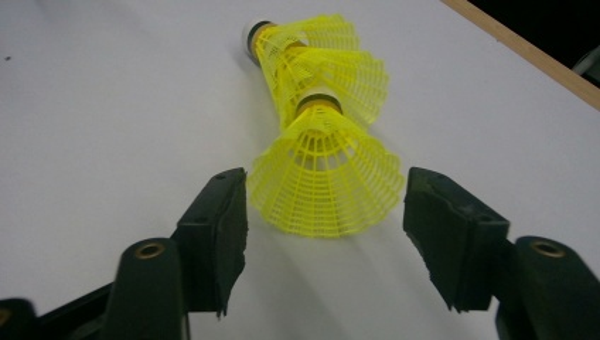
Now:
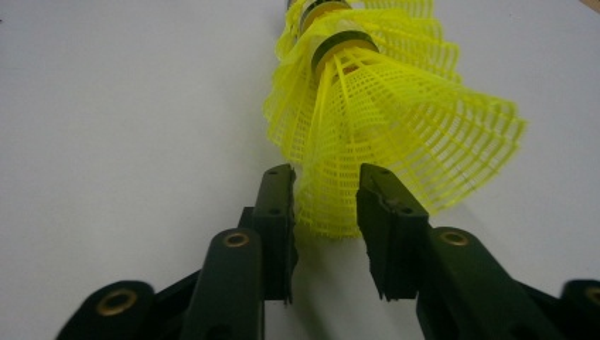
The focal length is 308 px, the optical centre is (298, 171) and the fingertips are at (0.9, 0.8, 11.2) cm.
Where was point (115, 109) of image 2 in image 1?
[110, 115]
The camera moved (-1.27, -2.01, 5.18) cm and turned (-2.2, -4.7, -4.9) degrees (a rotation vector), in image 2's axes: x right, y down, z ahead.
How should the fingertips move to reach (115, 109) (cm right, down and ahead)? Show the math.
Match in image 1: (110, 115)
Lens distortion: small
Without the rotation = (110, 115) rotated by (2.2, 4.7, 4.9) degrees = (147, 91)
Disparity in x = 147 - 115 = 32 px
Pixels from centre = 147 - 298 = -151 px
Depth = (focal length * move right - pixels from centre * move ahead) / disparity = (308 * (-1.27) - (-151) * 5.18) / 32 = (-391.16 - (-782.18)) / 32 = 391.02 / 32 = 12.2 cm
Right of the camera = (x - centre x) * depth / focal length = (115 - 298) * 12.2 / 308 = -7.2 cm
Down from the camera = (y - centre y) * depth / focal length = (109 - 171) * 12.2 / 308 = -2.5 cm
Offset = (right, down, depth) - fingertips = (-7.2, -2.5, 12.2) - (0.9, 0.8, 11.2) = (-8.1, -3.3, 1.0) cm
If I closed now, would that point be between the fingertips? no
